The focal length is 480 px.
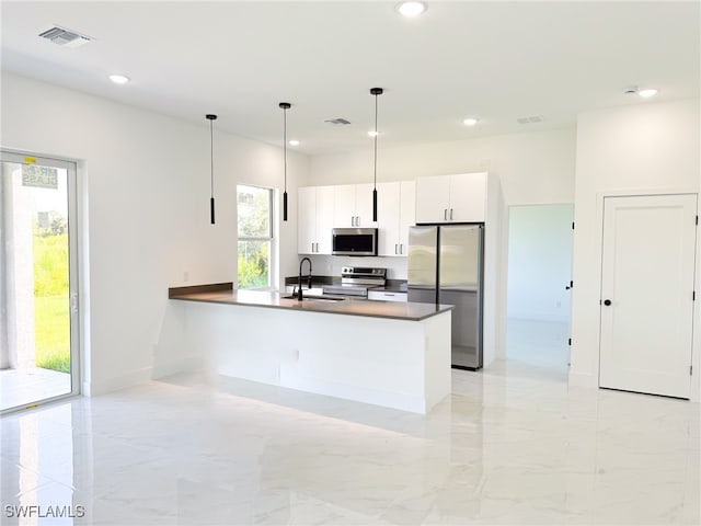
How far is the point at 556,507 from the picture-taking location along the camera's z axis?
2.65m

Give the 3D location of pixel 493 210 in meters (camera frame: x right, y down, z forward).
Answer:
(1.75, -0.64, 5.84)

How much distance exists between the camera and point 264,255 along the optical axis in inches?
266

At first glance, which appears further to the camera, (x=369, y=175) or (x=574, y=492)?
(x=369, y=175)

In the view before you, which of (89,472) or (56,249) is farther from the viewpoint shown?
(56,249)

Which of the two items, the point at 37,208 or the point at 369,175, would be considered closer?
the point at 37,208

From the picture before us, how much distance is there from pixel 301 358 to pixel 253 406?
2.30 ft

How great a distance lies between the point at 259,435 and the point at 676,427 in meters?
3.33

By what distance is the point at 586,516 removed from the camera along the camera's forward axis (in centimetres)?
257

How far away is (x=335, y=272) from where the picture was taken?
7.33 m

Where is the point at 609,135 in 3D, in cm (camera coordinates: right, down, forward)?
(260, -128, 480)

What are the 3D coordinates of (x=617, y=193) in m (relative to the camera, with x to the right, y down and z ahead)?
(2.66, -0.69, 4.77)

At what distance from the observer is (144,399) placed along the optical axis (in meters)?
4.52

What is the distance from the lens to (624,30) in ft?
9.95

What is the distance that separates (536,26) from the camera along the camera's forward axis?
298 centimetres

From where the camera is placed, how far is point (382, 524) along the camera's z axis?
8.18 ft

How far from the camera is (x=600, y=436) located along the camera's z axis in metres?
3.67

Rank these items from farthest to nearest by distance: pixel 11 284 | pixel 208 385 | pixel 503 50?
pixel 208 385 → pixel 11 284 → pixel 503 50

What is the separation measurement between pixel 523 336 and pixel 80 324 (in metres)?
6.26

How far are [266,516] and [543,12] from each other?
3.25 metres

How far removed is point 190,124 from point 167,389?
2.94 m

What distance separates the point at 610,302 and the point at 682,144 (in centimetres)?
164

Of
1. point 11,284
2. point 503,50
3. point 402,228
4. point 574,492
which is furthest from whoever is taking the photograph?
point 402,228
